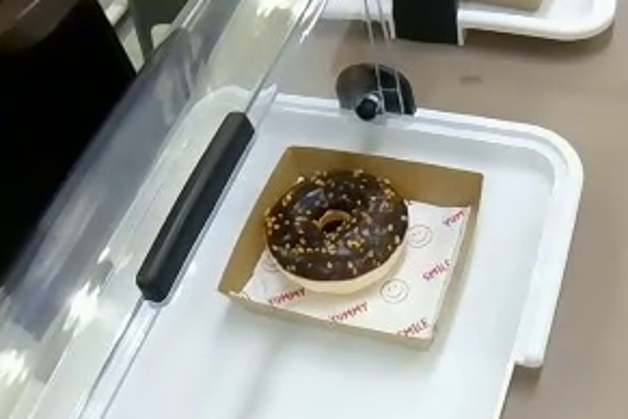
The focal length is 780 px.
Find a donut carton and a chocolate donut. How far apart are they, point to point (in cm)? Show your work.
Donut carton: at (406, 305), depth: about 48.1 cm
Chocolate donut: at (333, 230), depth: about 49.0 cm
Gap in the image plane: about 6.5 cm
Depth gap = 49.0 - 48.1 = 0.9 cm
Distance = sqrt(gap in the image plane^2 + depth gap^2) = sqrt(6.5^2 + 0.9^2) = 6.6 cm
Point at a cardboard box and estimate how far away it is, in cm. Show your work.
Location: (430, 184)
Edge pixels: (248, 217), (467, 265)
Span in the image = sqrt((467 - 248)^2 + (265 - 217)^2) = 224 px
Physical span: about 15.0 cm
Depth = focal length * physical span / span in the image = 780 * 15.0 / 224 = 52.2 cm
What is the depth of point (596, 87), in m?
0.561
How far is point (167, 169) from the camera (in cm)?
35.2
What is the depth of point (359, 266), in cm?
47.4
